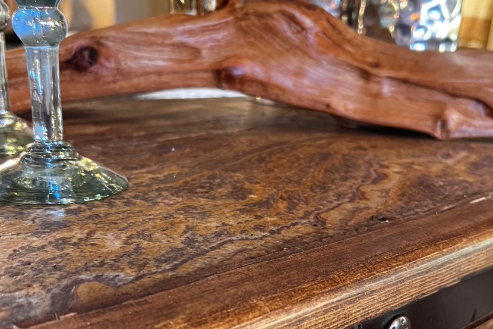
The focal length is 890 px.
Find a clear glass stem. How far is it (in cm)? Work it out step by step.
Pixel: (43, 66)
Endpoints: (38, 7), (49, 141)
Size in pixels = sqrt((49 - 38)^2 + (141 - 7)^2) = 134 px
Actual size ≈ 7.6 cm
Distance from the camera = focal length * actual size / size in pixels = 890 * 7.6 / 134 = 50.5 cm
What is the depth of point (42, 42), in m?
0.50
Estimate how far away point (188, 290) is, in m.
0.43
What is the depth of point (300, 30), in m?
0.67
